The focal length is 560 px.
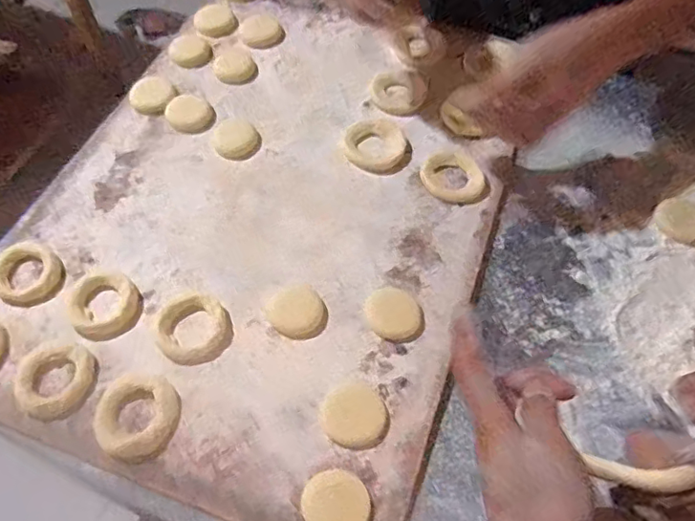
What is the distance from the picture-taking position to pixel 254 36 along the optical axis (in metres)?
0.680

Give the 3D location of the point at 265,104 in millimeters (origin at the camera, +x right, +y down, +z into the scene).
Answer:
(-93, -175, 628)

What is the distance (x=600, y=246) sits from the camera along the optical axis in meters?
0.562

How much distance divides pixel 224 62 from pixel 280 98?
0.085 metres

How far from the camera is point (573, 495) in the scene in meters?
0.276

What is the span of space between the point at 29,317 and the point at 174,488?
8.18 inches

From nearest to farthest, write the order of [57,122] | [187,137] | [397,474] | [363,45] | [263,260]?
[397,474] < [263,260] < [187,137] < [363,45] < [57,122]

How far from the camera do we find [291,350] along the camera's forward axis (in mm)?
479

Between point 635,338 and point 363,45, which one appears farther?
point 363,45

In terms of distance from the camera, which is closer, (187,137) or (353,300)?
(353,300)

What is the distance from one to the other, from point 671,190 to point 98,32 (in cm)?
173.5

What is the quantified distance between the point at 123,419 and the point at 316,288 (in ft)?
0.647

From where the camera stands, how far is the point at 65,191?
1.843 ft

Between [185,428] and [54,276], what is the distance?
0.646 ft

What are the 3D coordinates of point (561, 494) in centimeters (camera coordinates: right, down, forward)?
(10.5, 11.5, 27.5)

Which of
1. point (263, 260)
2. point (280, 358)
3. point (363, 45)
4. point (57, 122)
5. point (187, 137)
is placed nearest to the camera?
point (280, 358)

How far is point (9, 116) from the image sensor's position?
170.8 cm

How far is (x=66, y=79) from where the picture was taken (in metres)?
1.852

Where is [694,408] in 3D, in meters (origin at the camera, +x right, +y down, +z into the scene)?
(0.175, 0.075, 0.286)

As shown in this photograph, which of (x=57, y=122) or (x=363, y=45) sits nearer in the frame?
(x=363, y=45)

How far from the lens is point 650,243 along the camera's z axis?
56.2 centimetres

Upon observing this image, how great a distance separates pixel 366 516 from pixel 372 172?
336 millimetres

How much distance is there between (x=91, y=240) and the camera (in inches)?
20.81
